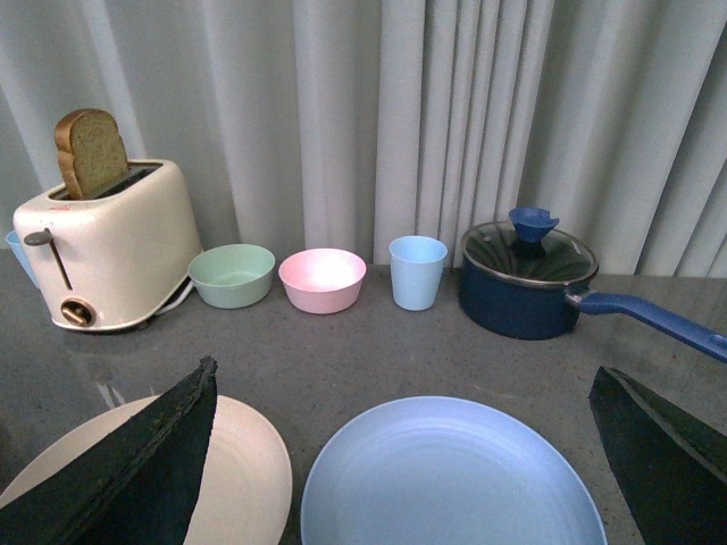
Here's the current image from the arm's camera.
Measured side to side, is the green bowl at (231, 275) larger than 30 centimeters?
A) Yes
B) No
B
